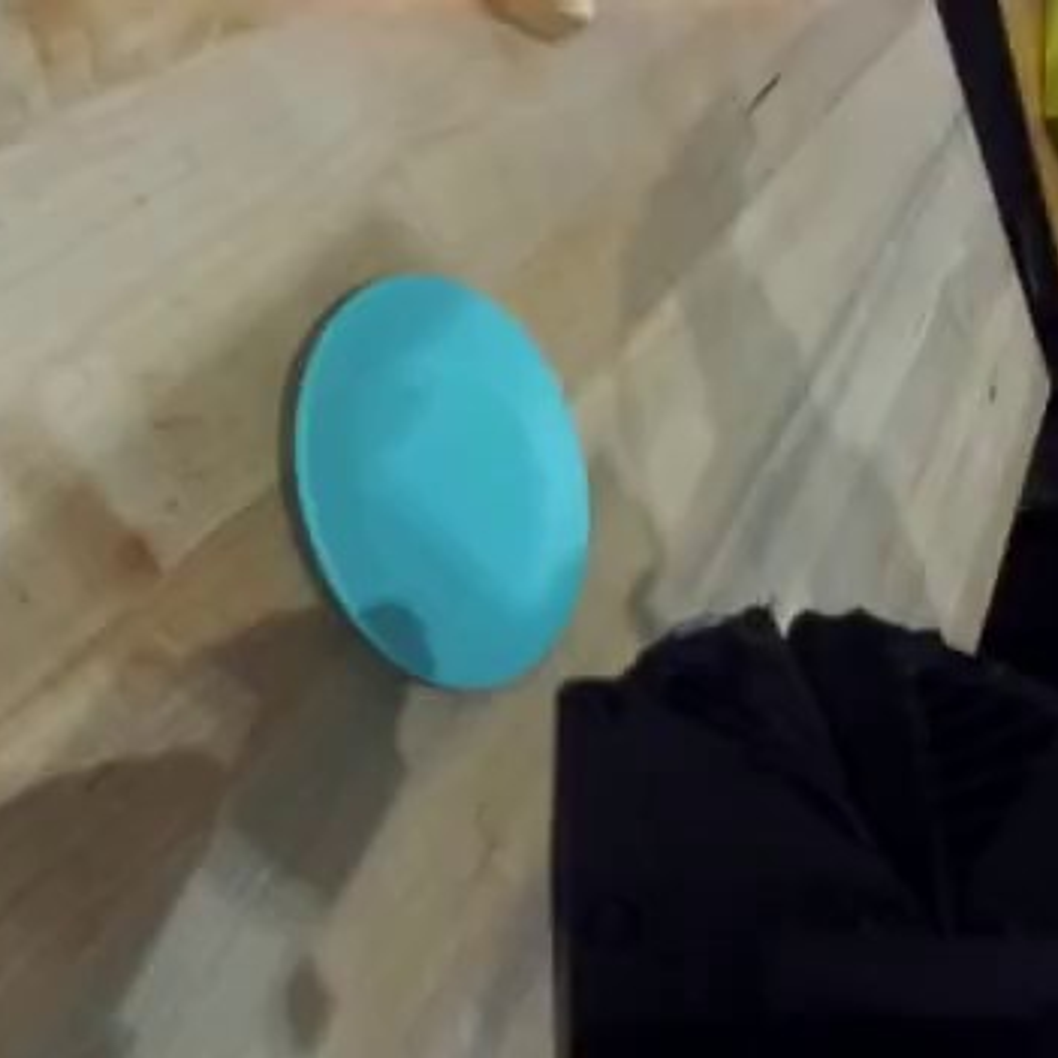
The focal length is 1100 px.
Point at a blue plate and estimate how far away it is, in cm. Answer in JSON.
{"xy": [435, 456], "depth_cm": 29.9}
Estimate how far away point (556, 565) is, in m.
0.332
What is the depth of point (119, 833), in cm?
22.0
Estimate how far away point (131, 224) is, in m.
0.241
